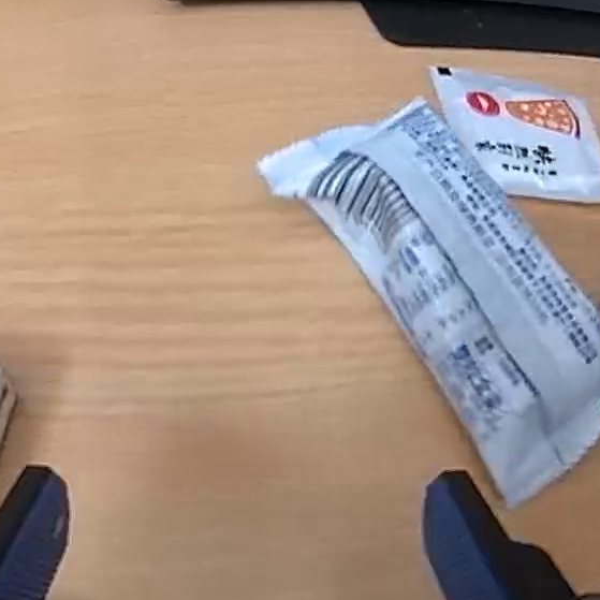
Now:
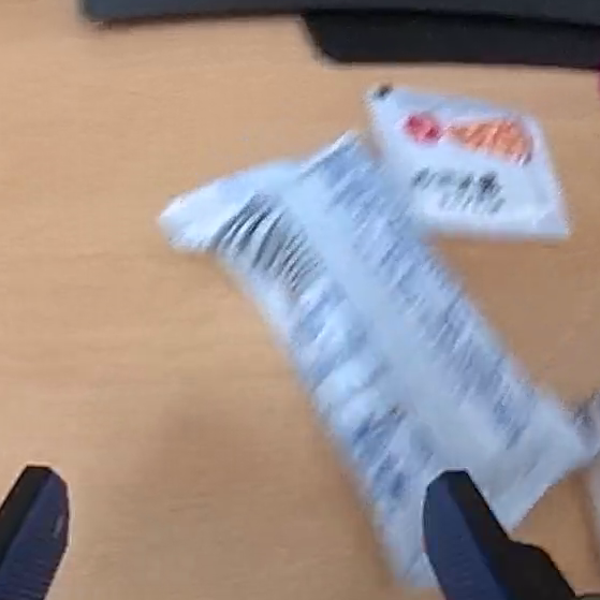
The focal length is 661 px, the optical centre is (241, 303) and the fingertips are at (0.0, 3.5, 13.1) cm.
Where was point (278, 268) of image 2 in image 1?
[370, 214]
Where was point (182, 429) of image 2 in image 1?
[279, 361]
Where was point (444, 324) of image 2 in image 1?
[524, 260]
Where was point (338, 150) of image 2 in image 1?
[413, 113]
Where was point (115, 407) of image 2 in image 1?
[213, 341]
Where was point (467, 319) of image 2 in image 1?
[542, 257]
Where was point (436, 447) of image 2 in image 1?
[521, 373]
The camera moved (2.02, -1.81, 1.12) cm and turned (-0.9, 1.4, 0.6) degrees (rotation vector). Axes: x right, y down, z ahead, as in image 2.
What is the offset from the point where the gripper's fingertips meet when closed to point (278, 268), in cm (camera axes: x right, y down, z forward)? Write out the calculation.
Match in image 1: (370, 214)
Lens distortion: small
Corrected for the turn = (370, 214) rotated by (0.9, -1.4, -0.6) degrees = (353, 203)
Parallax in x = 353 - 278 = 75 px
Pixels from centre = 353 - 241 = 112 px
Depth = (focal length × move right - pixels from centre × move ahead) / parallax = (661 × 2.02 - 112 × 1.12) / 75 = (1335.22 - 125.44) / 75 = 1209.78 / 75 = 16.1 cm
Right of the camera = (x - centre x) × depth / focal length = (278 - 241) × 16.1 / 661 = 0.9 cm
Down from the camera = (y - centre y) × depth / focal length = (268 - 303) × 16.1 / 661 = -0.9 cm
Offset = (right, down, depth) - fingertips = (0.9, -0.9, 16.1) - (0.0, 3.5, 13.1) = (0.9, -4.4, 3.0) cm
Between the fingers? no
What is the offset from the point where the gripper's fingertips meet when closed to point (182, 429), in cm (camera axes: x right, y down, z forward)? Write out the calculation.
Match in image 1: (279, 361)
Lens distortion: small
Corrected for the turn = (279, 361) rotated by (0.9, -1.4, -0.6) degrees = (263, 350)
Parallax in x = 263 - 182 = 81 px
Pixels from centre = 263 - 241 = 22 px
Depth = (focal length × move right - pixels from centre × move ahead) / parallax = (661 × 2.02 - 22 × 1.12) / 81 = (1335.22 - 24.64) / 81 = 1310.58 / 81 = 16.2 cm
Right of the camera = (x - centre x) × depth / focal length = (182 - 241) × 16.2 / 661 = -1.4 cm
Down from the camera = (y - centre y) × depth / focal length = (429 - 303) × 16.2 / 661 = 3.1 cm
Offset = (right, down, depth) - fingertips = (-1.4, 3.1, 16.2) - (0.0, 3.5, 13.1) = (-1.4, -0.4, 3.1) cm
Between the fingers? no
